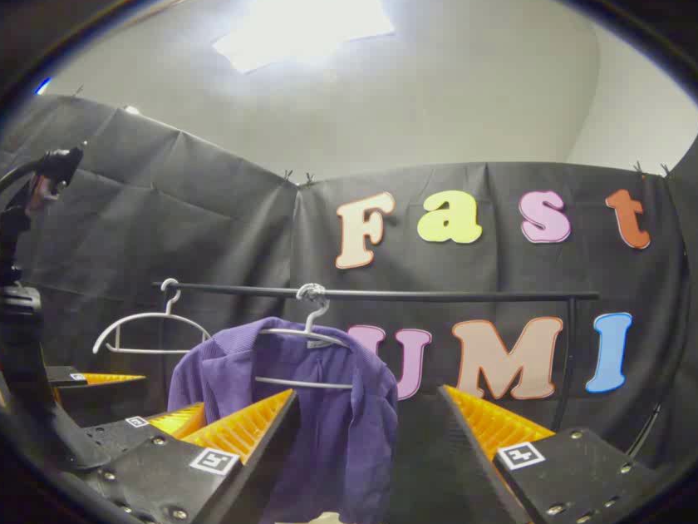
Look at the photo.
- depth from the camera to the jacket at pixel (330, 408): 0.384 m
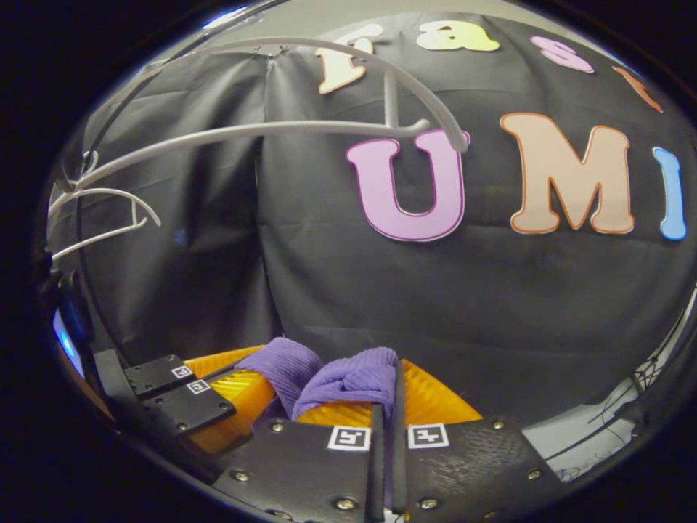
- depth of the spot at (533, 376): 0.390 m
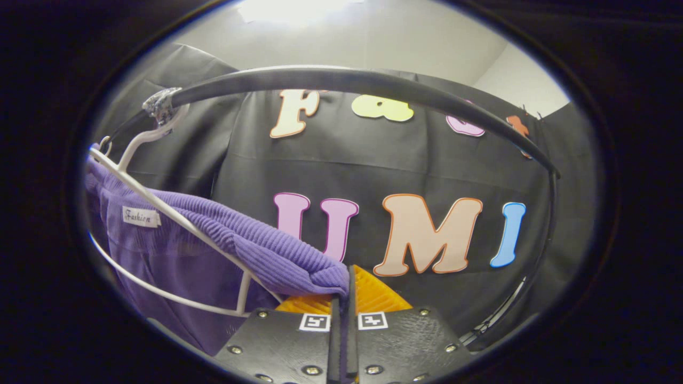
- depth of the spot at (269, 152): 0.610 m
